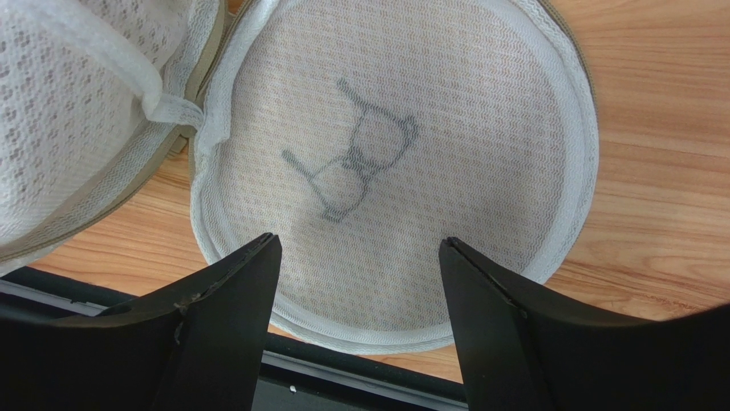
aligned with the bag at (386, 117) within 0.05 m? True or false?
true
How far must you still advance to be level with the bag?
0.036 m
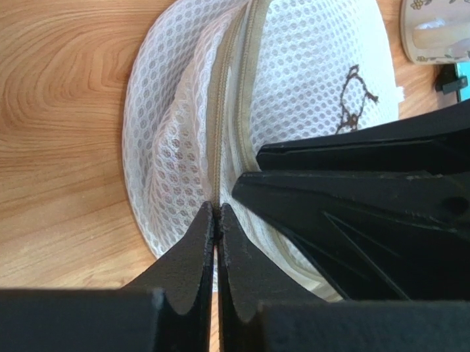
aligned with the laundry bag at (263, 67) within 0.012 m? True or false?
false
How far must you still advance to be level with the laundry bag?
0.056 m
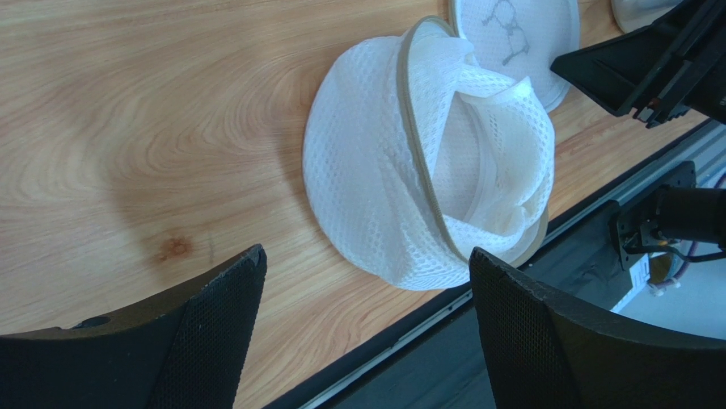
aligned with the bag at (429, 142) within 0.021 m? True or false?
false
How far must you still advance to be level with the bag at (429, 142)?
0.062 m
